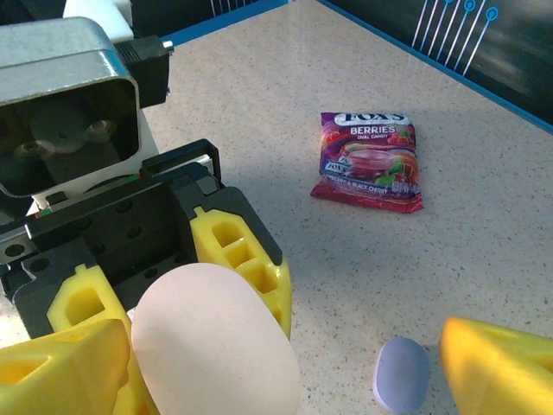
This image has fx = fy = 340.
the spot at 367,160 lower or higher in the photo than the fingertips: higher
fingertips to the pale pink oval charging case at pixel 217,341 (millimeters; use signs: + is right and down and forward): (-19, 3, 1)
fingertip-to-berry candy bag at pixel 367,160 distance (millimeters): 331
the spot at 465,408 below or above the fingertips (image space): below
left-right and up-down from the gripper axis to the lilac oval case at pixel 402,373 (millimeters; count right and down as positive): (99, 167)
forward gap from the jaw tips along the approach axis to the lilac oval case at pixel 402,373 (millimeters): 119
